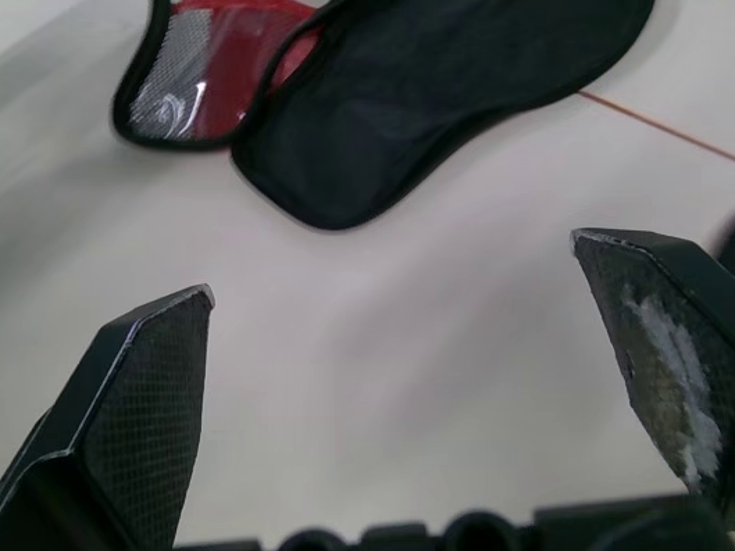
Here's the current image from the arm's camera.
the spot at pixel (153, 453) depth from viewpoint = 72 mm
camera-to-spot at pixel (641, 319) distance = 81 mm
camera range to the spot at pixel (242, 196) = 276 mm
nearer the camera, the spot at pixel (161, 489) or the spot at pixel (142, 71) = the spot at pixel (161, 489)
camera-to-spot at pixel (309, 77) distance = 304 mm
